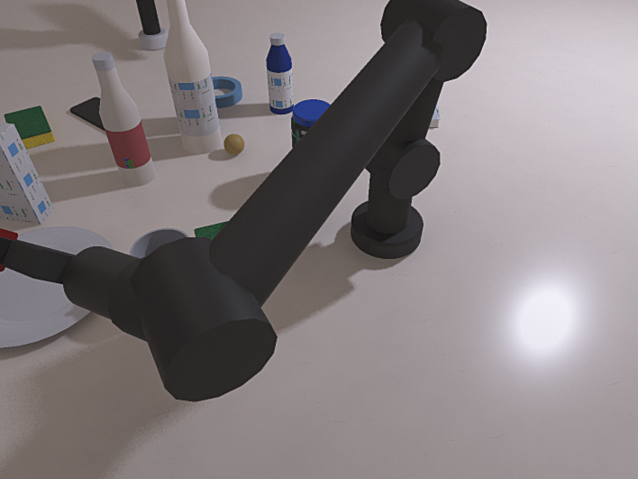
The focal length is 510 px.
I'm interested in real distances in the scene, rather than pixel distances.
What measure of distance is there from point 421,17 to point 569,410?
0.498 m

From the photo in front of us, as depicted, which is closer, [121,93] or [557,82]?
[121,93]

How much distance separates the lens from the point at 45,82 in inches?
47.28

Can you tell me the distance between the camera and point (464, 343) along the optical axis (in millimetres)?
682

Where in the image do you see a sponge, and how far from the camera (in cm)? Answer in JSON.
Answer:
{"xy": [31, 126], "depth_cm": 101.3}

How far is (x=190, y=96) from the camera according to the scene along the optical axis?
0.907 m

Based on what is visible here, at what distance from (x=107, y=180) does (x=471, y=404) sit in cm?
72.1

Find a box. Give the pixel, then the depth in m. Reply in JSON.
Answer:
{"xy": [6, 175], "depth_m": 0.784}

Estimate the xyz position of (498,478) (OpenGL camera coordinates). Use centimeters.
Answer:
(19.7, -26.1, -55.8)

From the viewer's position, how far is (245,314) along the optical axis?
36.6 centimetres

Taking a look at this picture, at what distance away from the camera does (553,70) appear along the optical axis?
1247mm

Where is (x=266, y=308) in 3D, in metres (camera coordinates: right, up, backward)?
(-0.075, -0.098, -0.726)

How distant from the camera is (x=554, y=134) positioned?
1.042m

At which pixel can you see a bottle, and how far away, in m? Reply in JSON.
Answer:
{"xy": [189, 78], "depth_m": 0.883}

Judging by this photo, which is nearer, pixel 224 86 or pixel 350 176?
pixel 350 176

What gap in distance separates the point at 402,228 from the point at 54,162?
670 mm

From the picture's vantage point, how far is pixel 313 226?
44.8 centimetres

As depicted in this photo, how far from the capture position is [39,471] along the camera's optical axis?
57.0 centimetres

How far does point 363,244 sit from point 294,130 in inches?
9.11

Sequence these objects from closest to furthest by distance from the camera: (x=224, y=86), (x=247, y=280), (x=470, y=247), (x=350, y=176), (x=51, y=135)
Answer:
1. (x=247, y=280)
2. (x=350, y=176)
3. (x=470, y=247)
4. (x=51, y=135)
5. (x=224, y=86)
